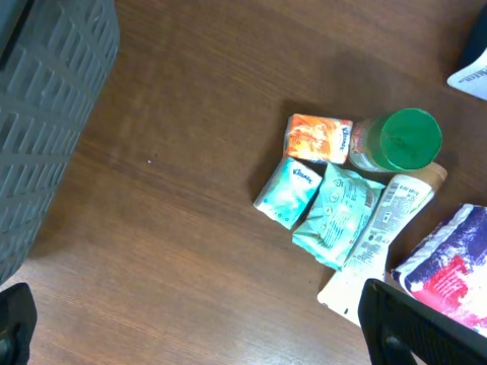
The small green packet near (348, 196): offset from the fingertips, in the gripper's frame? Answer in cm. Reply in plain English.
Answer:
Measured from the fingertips in the gripper frame, the small green packet near (348, 196) lies 17.3 centimeters to the right, 11.0 centimeters down and 26.8 centimeters forward.
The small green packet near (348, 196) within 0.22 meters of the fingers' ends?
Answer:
no
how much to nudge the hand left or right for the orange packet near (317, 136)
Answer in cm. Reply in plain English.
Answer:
Relative to the jaws, the side-to-side position of the orange packet near (317, 136) is 14.0 centimeters to the right.
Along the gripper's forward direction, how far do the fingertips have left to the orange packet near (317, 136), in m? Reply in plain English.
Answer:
Along the tool axis, the orange packet near (317, 136) sits beyond the tool tip by 0.311 meters.
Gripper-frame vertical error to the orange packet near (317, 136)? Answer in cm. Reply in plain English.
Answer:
In the gripper's frame, the vertical correction needed to align with the orange packet near (317, 136) is 5.2 centimeters down.
